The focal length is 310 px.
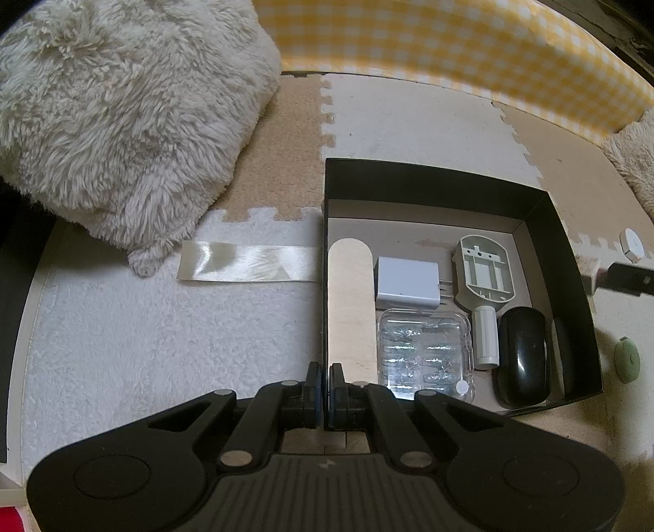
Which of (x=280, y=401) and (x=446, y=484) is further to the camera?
(x=280, y=401)

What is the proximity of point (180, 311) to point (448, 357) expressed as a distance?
0.678ft

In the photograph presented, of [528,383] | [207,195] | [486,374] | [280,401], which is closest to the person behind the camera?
[280,401]

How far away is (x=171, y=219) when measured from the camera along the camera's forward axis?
21.2 centimetres

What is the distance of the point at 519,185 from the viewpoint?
0.665 ft

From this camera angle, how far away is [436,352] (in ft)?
0.691

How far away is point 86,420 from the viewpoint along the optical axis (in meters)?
0.175

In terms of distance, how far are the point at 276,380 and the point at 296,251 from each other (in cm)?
10.2

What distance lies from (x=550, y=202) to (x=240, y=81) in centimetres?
28.9

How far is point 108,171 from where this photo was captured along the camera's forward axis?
15.1 centimetres

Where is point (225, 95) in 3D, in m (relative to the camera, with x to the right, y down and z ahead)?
(-0.084, -0.172, 0.207)

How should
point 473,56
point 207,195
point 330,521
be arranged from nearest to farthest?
point 330,521
point 207,195
point 473,56

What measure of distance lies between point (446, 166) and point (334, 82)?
0.216 m

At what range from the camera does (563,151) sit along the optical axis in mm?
352

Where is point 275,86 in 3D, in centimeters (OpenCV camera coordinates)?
(-5.6, -23.8, 28.1)

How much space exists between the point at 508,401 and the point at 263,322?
0.636ft

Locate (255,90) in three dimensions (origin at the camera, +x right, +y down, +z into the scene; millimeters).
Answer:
(-67, -198, 237)

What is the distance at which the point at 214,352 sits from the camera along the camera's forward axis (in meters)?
0.209

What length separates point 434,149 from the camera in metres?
0.310

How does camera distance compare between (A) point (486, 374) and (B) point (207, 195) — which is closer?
(A) point (486, 374)

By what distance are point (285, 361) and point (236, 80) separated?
0.781 ft

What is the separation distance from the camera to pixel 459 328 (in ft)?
0.719
